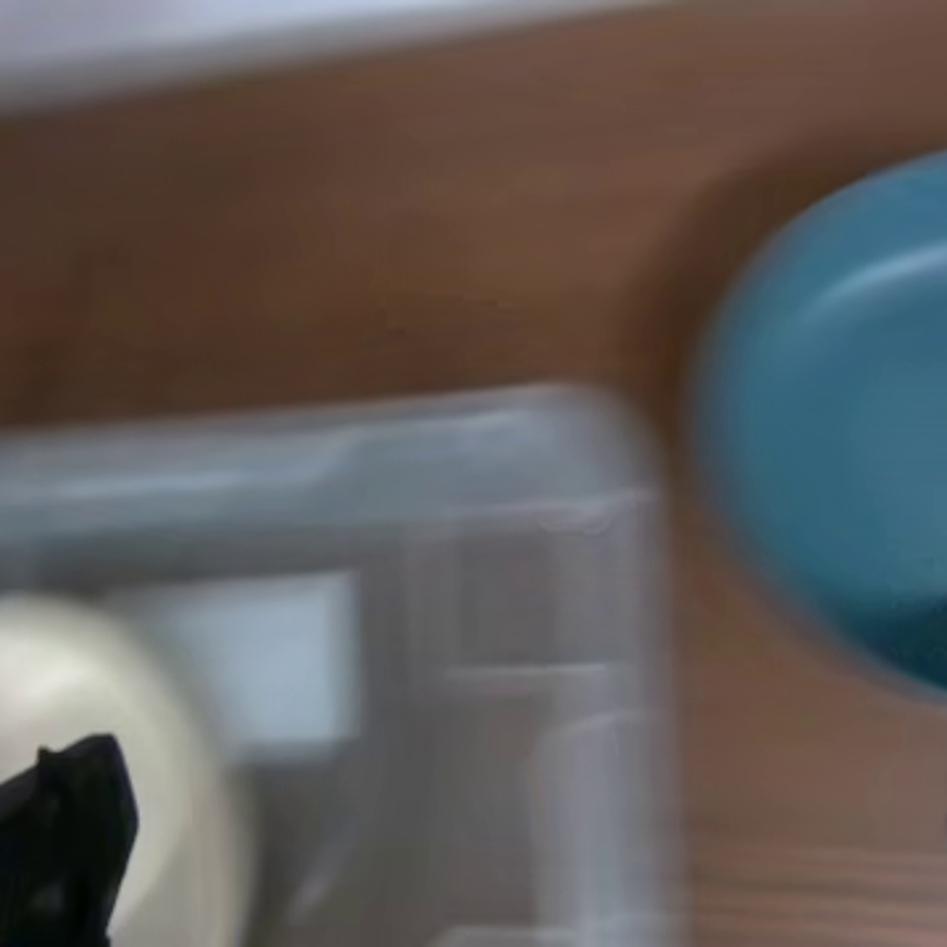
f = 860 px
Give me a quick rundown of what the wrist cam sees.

A blurry close view of a brown wood-look surface with a clear plastic container at the lower left and a blue round dish cut off at the right edge. A cream-coloured rounded object shows at the lower left, with a black shape in front of it in the corner. A pale strip runs along the top left.

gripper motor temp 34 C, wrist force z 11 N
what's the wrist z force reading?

11 N

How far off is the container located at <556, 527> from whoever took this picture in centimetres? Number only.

36.6

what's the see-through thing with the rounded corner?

a clear plastic container

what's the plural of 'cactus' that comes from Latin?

cacti

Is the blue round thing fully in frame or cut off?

It's cut off by the right edge of the frame.

